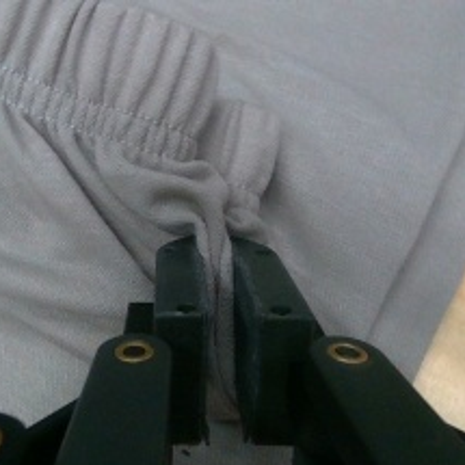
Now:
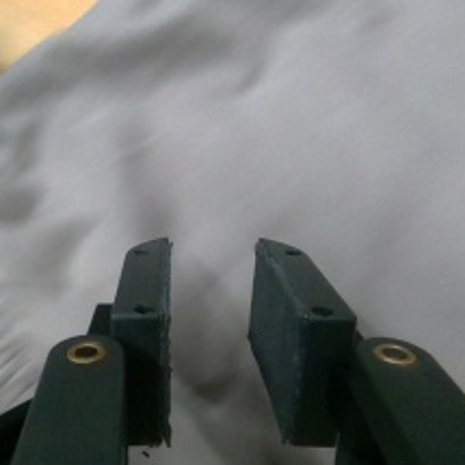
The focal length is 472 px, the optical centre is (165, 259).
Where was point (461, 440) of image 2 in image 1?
on the gripper
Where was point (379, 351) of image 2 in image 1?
on the gripper
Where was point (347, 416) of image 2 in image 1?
on the gripper
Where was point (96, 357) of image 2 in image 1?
on the gripper
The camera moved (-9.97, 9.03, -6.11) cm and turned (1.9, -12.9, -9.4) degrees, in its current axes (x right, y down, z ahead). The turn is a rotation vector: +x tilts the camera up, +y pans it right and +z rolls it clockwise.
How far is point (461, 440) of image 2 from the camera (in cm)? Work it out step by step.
Match in image 1: it moves with the camera, so can't triangulate
Estimated depth ≈ 5.2 cm
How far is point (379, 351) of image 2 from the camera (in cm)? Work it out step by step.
Match in image 1: it moves with the camera, so can't triangulate
Estimated depth ≈ 6.9 cm
